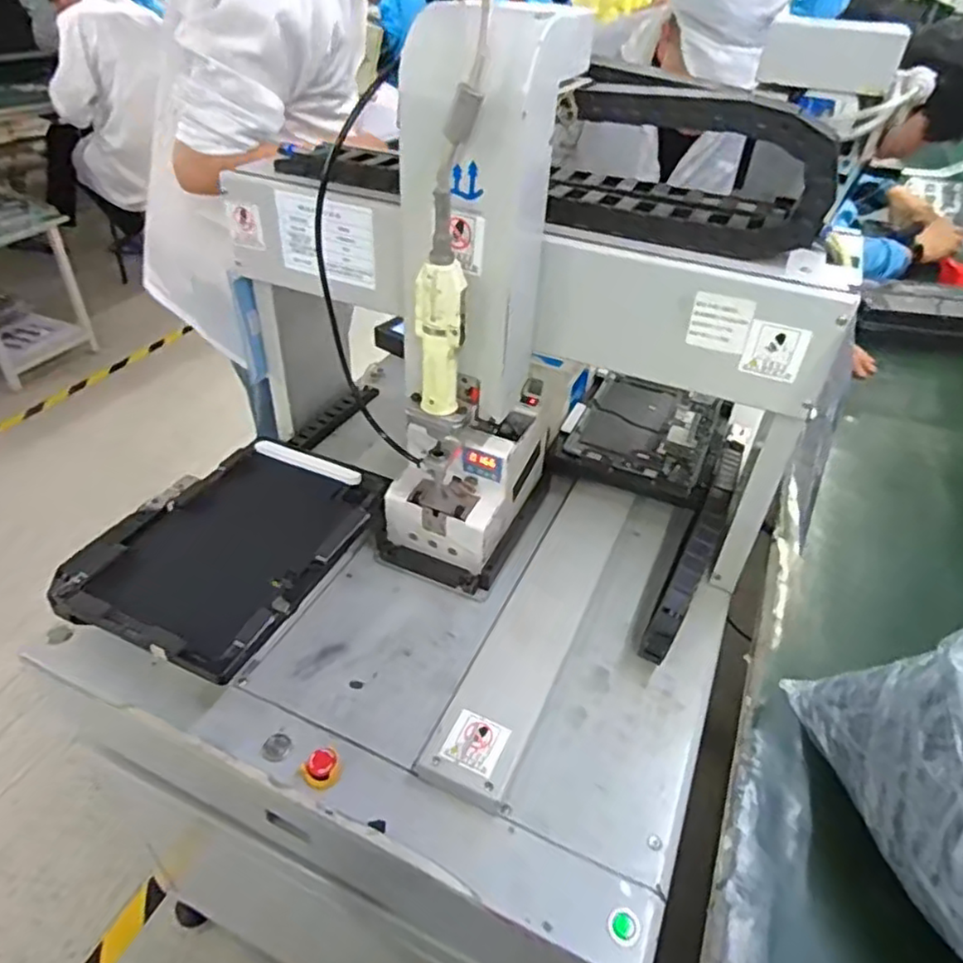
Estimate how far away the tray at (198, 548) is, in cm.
68.4
